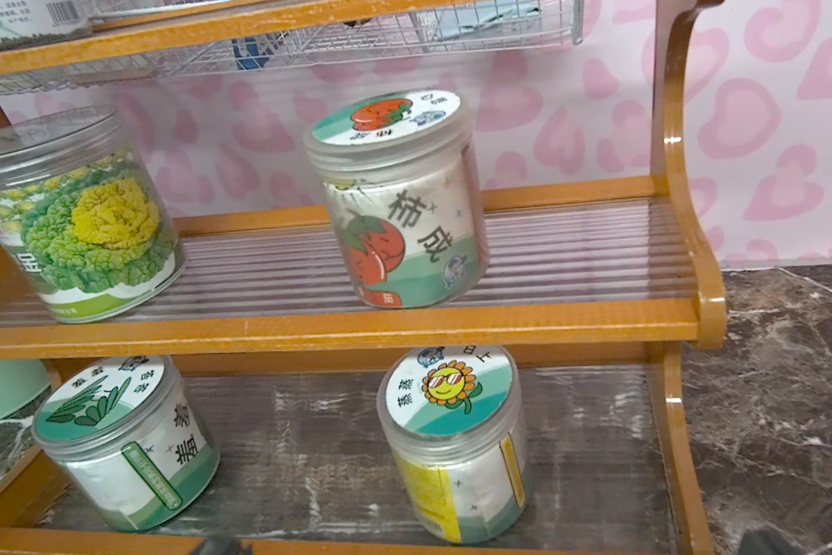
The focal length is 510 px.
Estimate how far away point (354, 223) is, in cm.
25.0
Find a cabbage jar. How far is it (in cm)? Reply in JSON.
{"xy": [55, 179], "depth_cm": 27.4}
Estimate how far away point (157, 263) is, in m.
0.323
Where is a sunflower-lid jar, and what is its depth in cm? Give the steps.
Position in the image: (450, 403)
Endpoints: (392, 453), (525, 435)
Size in pixels = √((525 - 392)² + (453 - 435)²) = 134 px
True size ≈ 7.7 cm
Depth = focal length × true size / size in pixels = 510 × 7.7 / 134 = 29.3 cm
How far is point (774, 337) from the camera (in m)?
0.436
